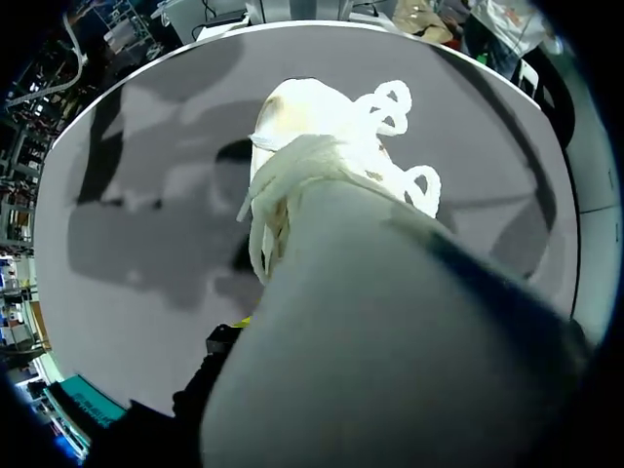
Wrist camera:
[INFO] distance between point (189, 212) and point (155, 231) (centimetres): 4.7
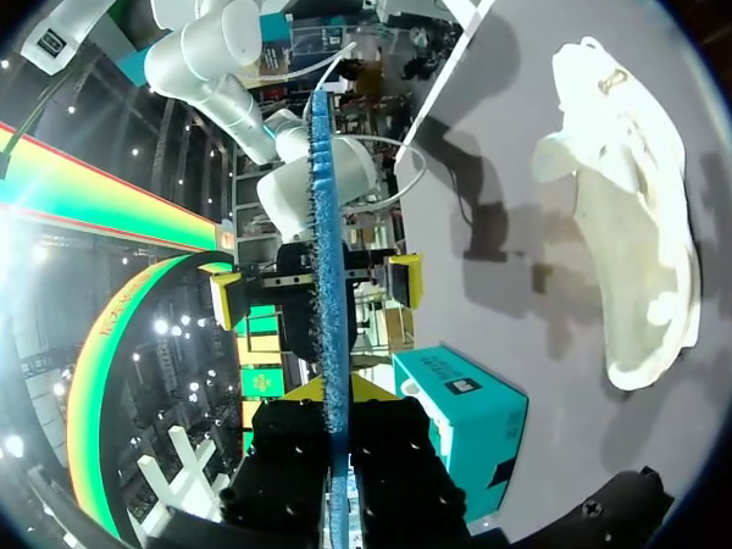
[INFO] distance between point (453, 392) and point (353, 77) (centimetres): 374.8
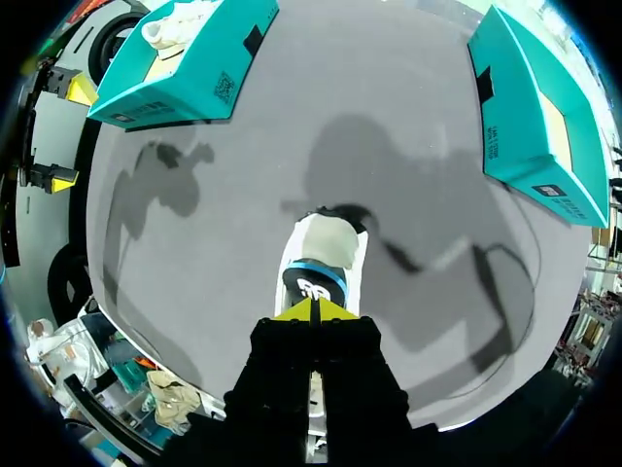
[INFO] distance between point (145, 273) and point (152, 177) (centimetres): 20.5
